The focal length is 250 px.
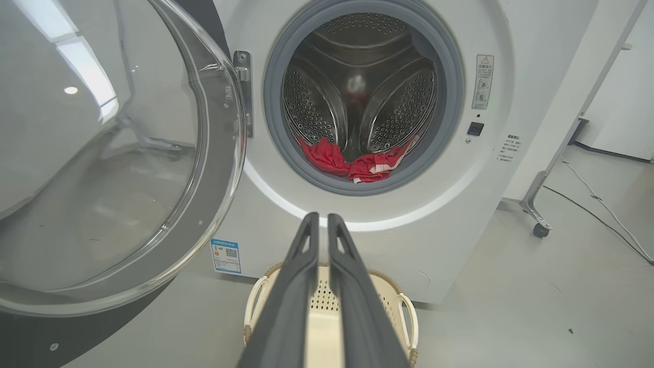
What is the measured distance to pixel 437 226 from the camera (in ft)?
1.642

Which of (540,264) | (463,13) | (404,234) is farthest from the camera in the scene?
(540,264)

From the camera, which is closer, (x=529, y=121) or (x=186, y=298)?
(x=529, y=121)

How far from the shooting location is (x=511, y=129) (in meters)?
0.390

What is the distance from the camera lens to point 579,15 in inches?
12.13

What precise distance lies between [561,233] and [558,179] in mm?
777

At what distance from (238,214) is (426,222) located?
383 millimetres

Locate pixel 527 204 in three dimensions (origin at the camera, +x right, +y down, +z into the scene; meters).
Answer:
(0.837, 0.039, 1.029)

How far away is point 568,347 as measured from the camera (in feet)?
1.924

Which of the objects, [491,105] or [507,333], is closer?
[491,105]

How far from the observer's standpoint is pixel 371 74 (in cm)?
63.1

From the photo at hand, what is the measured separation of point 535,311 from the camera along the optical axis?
0.680m

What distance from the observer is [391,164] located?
1.503ft

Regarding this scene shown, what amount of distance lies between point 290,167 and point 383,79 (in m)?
0.359

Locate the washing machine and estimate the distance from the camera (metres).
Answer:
[439,214], 0.485 metres

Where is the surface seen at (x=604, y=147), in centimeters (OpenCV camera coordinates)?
(261.1, -45.3, 222.6)

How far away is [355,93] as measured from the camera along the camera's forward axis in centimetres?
65.9

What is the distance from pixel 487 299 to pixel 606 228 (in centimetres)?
96.6

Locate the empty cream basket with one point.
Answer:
(403, 307)
